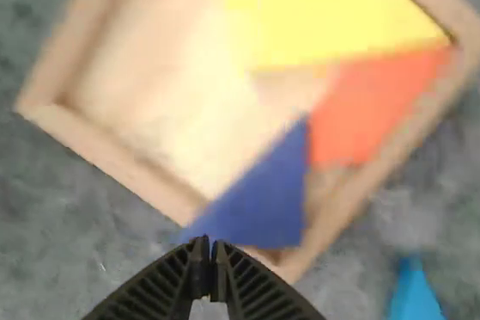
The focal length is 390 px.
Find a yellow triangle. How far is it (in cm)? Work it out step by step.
Pixel: (325, 16)
Opposite edges: (232, 27), (439, 27)
Apparent span = 439 - 232 = 207 px
Real span: about 7.1 cm
Distance from the camera = focal length * real span / apparent span = 390 * 7.1 / 207 = 13.4 cm
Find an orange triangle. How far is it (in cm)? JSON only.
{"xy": [368, 102], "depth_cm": 14.0}
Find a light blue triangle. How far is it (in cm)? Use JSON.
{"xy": [415, 313], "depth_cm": 16.3}
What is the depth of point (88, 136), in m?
0.14
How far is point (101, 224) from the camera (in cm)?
16.0
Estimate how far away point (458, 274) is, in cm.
16.9
